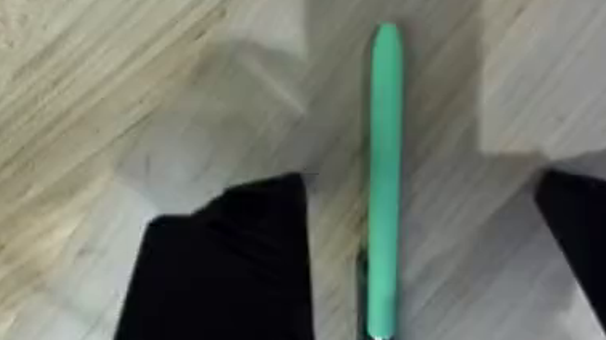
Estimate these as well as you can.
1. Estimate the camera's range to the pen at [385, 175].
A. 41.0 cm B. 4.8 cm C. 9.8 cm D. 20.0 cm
D
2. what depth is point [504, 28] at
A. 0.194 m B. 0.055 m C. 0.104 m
A
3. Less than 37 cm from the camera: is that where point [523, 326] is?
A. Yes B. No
A
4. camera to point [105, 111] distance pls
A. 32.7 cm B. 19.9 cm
B
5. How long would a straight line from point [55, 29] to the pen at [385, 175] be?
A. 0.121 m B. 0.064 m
A
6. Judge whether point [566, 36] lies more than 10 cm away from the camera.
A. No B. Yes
B
